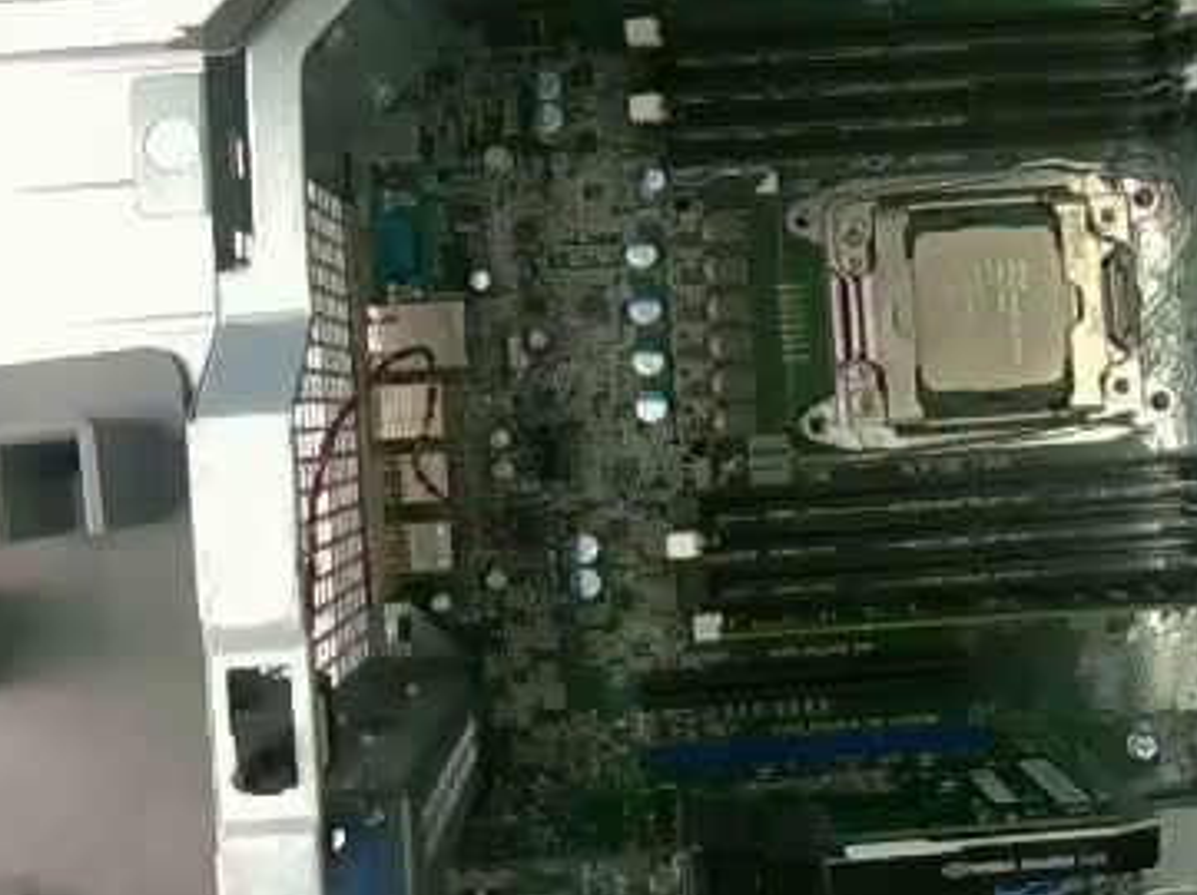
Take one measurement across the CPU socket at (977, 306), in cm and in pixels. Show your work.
Physical span ≈ 8.3 cm
Opposite edges: (833, 316), (1137, 297)
Span in pixels = √((1137 − 833)² + (316 − 297)²) = 305 px
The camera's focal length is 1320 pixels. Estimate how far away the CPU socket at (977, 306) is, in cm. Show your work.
Depth = focal length × physical span / span in pixels = 1320 × 8.3 / 305 = 35.9 cm
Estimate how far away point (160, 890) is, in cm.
36.1
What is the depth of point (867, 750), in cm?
34.0
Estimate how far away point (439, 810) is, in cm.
27.8
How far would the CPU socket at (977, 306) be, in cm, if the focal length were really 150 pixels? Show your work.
Depth = focal length × physical span / span in pixels = 150 × 8.3 / 305 = 4.1 cm
